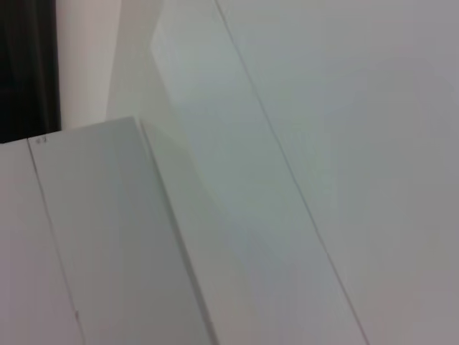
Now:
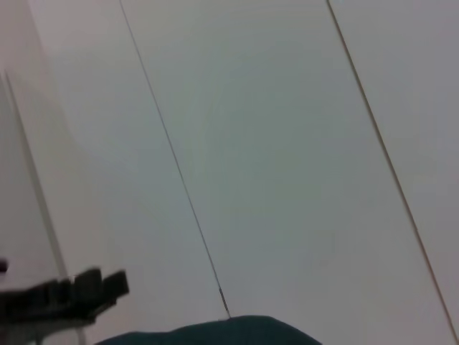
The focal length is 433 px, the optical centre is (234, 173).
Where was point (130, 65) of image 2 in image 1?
[257, 113]
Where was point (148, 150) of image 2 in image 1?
[281, 199]
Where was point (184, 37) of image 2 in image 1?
[312, 81]
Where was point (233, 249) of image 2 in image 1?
[388, 315]
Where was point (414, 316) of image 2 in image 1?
out of view
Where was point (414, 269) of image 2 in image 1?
out of view
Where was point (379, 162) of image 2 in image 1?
out of view
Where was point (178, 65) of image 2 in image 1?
[307, 110]
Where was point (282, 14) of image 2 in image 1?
[432, 46]
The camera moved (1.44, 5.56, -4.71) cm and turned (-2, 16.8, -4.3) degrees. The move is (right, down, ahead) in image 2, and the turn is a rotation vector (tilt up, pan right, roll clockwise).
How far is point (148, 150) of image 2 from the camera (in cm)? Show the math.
Same point in image 1: (281, 199)
Lens distortion: small
Corrected for the turn = (281, 199) rotated by (2, -16.8, 4.3) degrees = (152, 183)
Shift in y = 183 − 150 = 33 px
Pixels from centre = 183 − 173 = 10 px
Depth = (focal length × move down − pixels from centre × move ahead) / shift = (433 × 5.56 − 10 × (-4.71)) / 33 = (2407.48 − (-47.1)) / 33 = 2454.58 / 33 = 74.4 cm
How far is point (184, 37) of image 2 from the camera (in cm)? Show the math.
Same point in image 1: (312, 81)
Lens distortion: small
Corrected for the turn = (312, 81) rotated by (2, -16.8, 4.3) degrees = (191, 67)
Shift in y = 67 − 37 = 30 px
Pixels from centre = 67 − 173 = -106 px
Depth = (focal length × move down − pixels from centre × move ahead) / shift = (433 × 5.56 − (-106) × (-4.71)) / 30 = (2407.48 − 499.26) / 30 = 1908.22 / 30 = 63.6 cm
